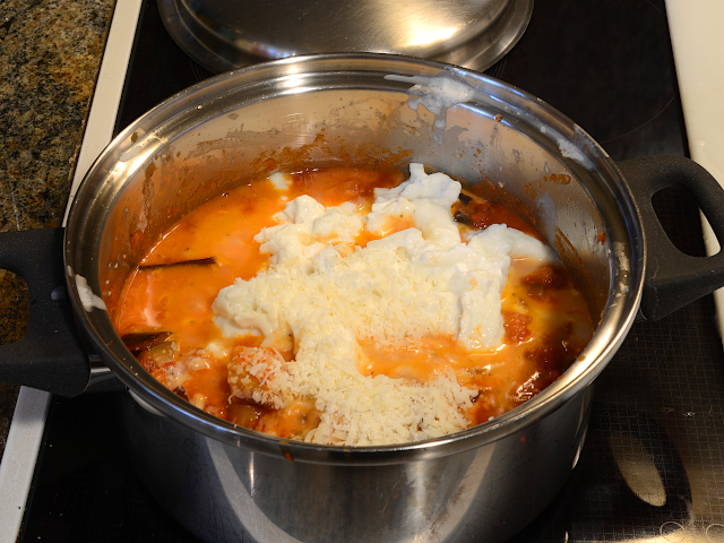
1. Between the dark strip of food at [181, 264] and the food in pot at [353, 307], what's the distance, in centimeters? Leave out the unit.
9.3
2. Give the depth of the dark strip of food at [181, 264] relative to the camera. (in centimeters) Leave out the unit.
50.2
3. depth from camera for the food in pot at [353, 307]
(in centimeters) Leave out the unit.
47.0
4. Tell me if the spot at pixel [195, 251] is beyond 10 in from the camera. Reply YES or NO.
YES
